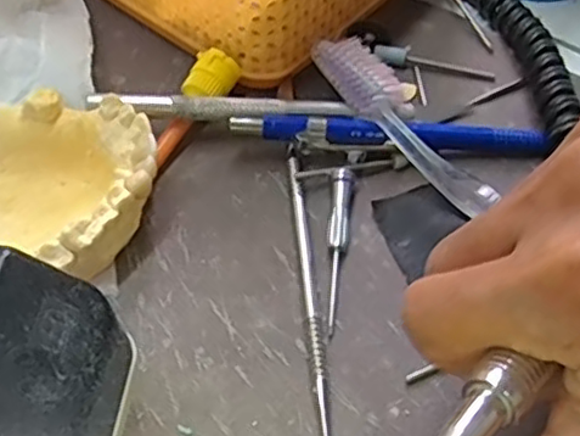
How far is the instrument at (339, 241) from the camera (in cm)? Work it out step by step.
Edges: (344, 166), (329, 336)
True span: about 5.6 cm
Apparent span = sqrt((344 - 329)^2 + (336 - 166)^2) = 171 px
Focal length: about 730 px
Distance = focal length * true span / apparent span = 730 * 5.6 / 171 = 23.9 cm
